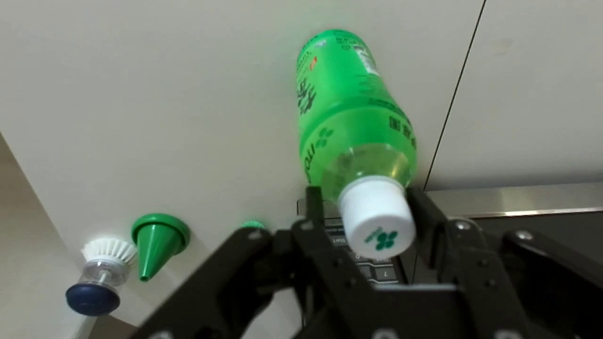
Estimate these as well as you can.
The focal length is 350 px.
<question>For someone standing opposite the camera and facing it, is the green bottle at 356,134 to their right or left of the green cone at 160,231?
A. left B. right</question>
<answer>A</answer>
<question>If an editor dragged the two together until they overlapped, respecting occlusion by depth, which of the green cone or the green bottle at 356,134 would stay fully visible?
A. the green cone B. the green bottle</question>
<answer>B</answer>
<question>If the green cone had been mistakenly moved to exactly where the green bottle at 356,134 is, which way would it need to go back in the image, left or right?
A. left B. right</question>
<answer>A</answer>
